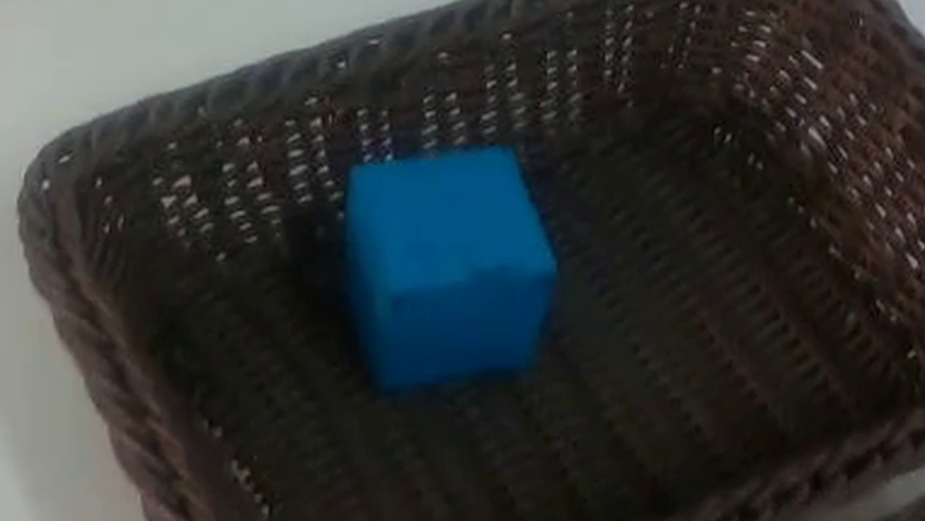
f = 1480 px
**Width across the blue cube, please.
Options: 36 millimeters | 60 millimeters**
60 millimeters

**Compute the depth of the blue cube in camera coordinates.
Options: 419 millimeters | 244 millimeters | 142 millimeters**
419 millimeters

